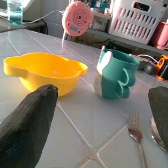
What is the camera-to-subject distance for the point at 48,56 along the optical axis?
11.69 inches

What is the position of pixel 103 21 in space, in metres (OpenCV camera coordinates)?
(0.101, -0.323, 0.713)

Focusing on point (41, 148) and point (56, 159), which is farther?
point (56, 159)

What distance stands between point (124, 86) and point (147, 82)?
275 millimetres

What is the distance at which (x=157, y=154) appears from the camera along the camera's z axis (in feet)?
0.677

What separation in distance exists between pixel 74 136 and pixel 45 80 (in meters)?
0.092

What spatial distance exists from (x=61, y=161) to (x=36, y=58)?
19.5cm

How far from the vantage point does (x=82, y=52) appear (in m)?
0.607

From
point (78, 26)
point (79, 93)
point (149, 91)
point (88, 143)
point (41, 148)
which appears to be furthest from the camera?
point (78, 26)

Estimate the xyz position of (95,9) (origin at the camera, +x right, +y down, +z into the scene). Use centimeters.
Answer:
(6.9, -43.9, 82.3)

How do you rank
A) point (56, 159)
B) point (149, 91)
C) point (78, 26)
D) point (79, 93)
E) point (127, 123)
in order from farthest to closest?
point (78, 26)
point (79, 93)
point (127, 123)
point (56, 159)
point (149, 91)

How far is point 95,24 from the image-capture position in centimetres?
72.2

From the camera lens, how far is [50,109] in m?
0.088

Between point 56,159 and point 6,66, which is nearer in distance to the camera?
point 56,159

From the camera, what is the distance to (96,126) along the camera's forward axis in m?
0.227

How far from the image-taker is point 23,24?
771 mm

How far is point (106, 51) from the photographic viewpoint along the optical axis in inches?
11.82

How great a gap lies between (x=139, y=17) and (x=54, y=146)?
0.690 meters

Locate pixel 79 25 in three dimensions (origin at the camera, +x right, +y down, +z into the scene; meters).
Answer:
(-0.020, -0.278, 0.663)

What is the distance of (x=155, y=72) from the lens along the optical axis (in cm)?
57.1

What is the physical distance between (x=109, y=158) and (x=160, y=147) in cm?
9.5

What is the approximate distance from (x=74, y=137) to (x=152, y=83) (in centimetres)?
39.1

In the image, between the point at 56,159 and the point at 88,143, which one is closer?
the point at 56,159
